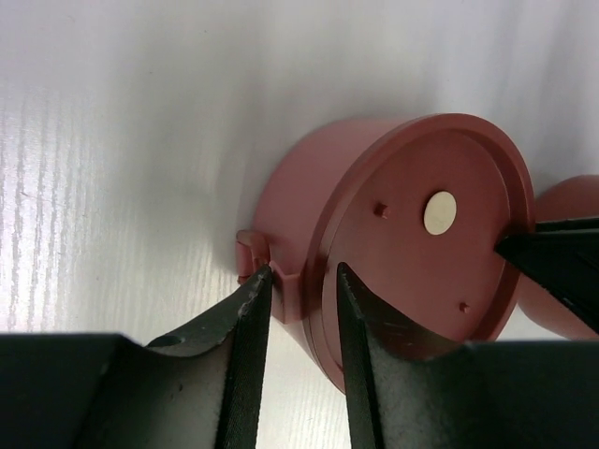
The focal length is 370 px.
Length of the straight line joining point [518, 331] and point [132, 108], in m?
Close to 0.370 metres.
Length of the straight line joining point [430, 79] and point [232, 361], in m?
Close to 0.219 metres.
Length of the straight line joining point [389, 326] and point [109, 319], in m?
Close to 0.145 metres.
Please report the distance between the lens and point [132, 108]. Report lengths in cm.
Point [132, 108] sits about 15.9 centimetres away.
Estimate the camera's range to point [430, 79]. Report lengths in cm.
It's about 23.3 centimetres away.
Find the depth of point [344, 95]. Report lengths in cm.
The camera is 20.7 centimetres from point [344, 95].
